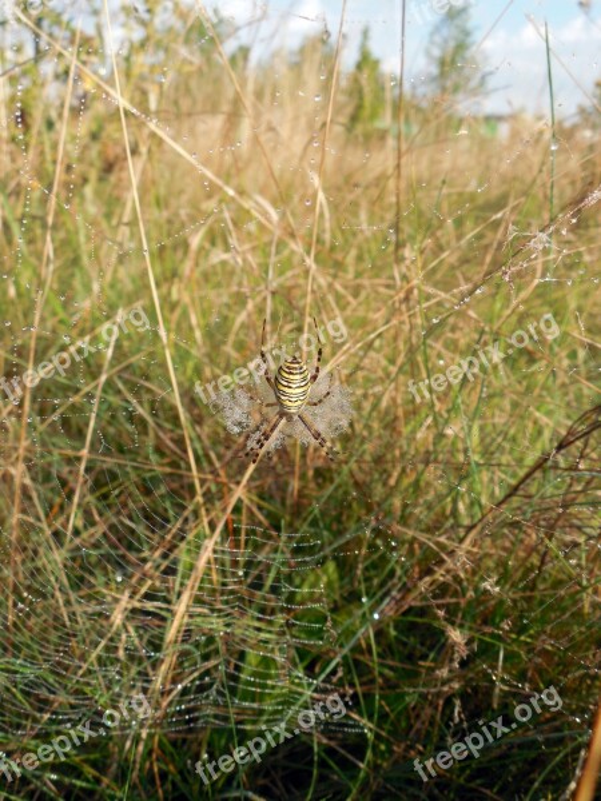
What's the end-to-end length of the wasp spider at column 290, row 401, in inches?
1.5

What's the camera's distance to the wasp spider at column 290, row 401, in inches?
10.8

